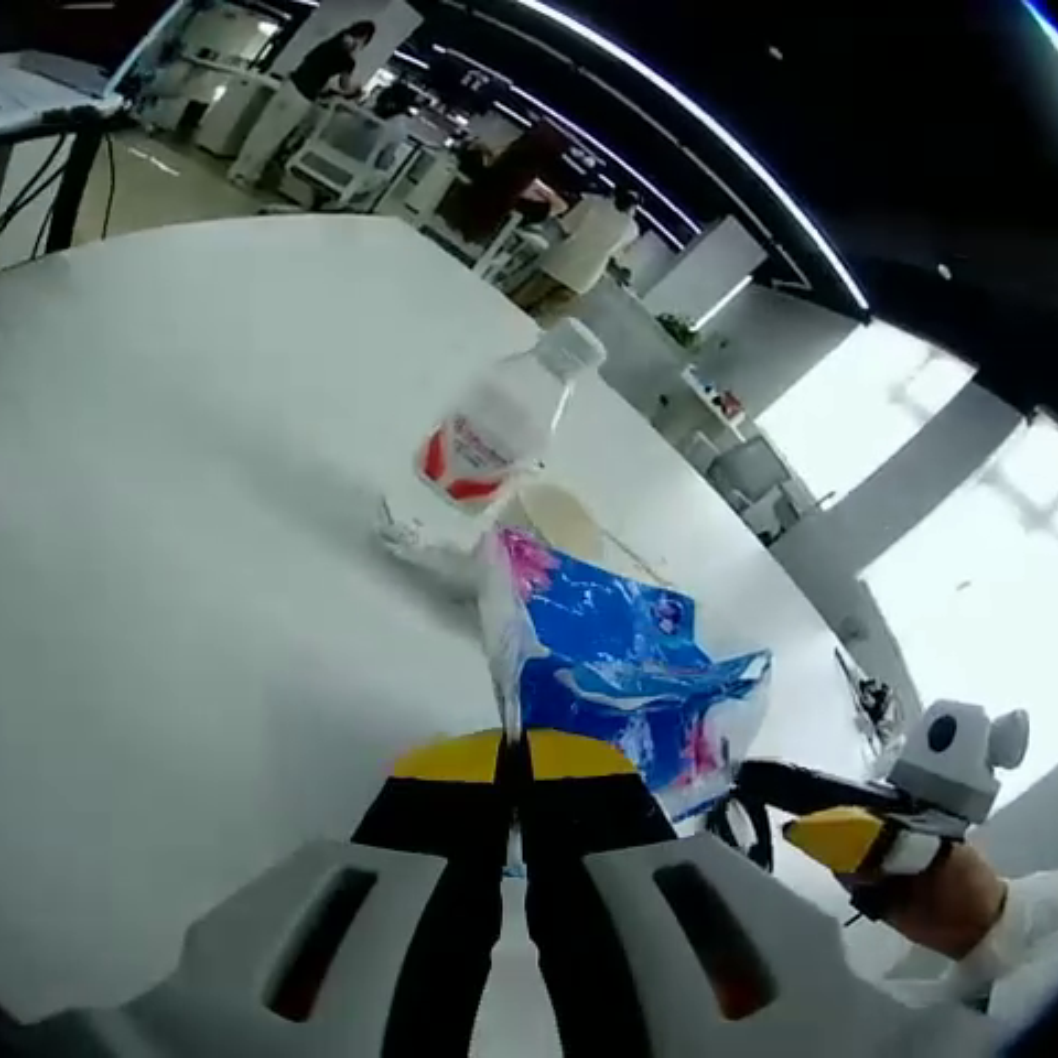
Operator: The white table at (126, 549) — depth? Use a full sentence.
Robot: The depth of the white table is 169 mm.
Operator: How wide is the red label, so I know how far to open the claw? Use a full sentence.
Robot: The physical width of the red label comes out to 47 mm.
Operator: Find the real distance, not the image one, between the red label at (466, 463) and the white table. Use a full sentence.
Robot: The direct distance between the red label and the white table works out to 187 mm.
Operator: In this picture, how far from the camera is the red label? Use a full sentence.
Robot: Relative to the camera, the red label sits at a depth of 246 mm.
